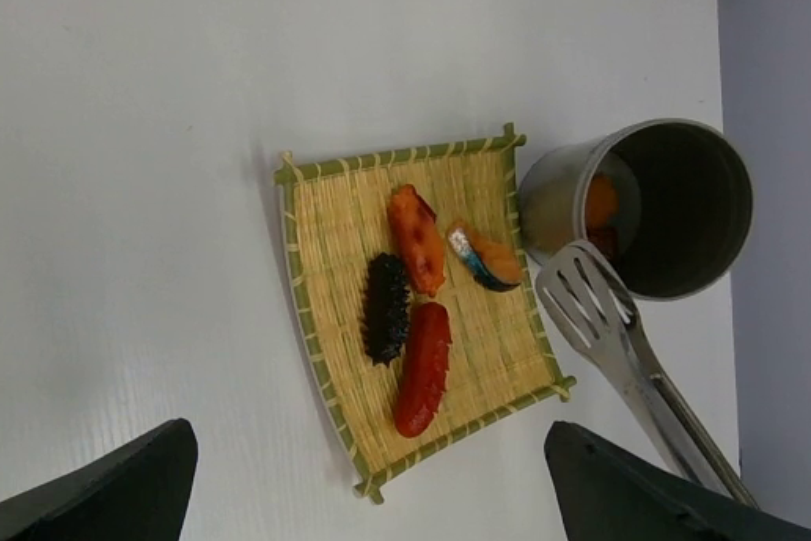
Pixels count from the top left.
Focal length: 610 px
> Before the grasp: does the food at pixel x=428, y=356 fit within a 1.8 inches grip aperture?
Yes
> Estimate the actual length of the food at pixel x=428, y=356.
3.6 inches
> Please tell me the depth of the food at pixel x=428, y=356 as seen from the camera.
16.4 inches
